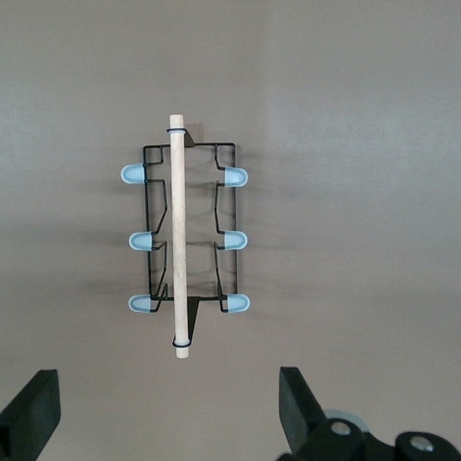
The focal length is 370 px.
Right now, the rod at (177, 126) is 25.6 cm from the gripper tips.
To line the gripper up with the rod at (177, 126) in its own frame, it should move 0.6 cm left and 14.8 cm up.
